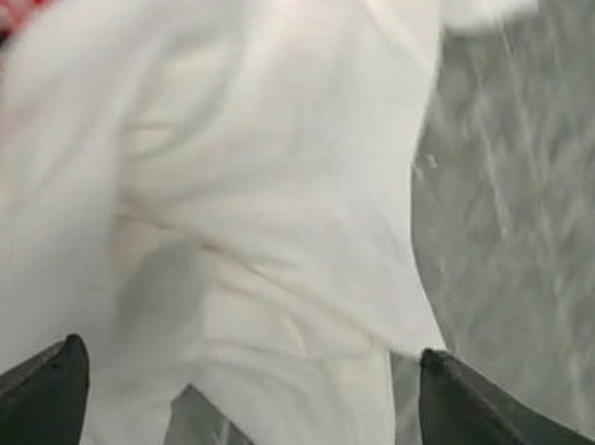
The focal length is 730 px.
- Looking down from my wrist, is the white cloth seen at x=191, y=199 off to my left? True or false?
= true
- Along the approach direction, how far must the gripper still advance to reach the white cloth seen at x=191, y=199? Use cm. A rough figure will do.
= 14
